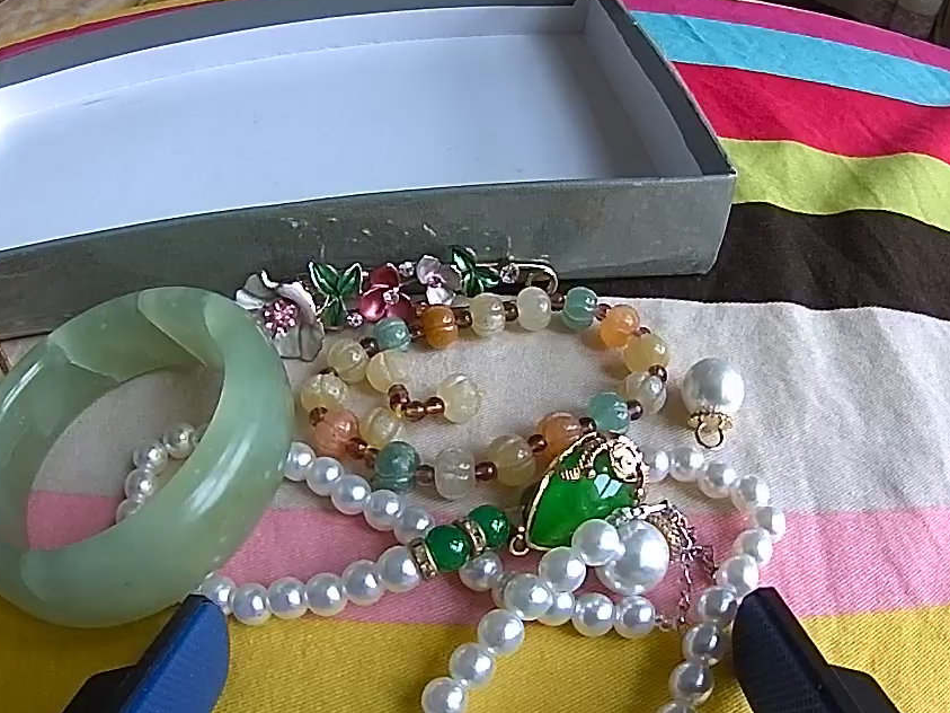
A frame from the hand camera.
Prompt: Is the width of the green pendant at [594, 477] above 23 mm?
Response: nope

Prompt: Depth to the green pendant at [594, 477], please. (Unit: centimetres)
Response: 12.4 cm

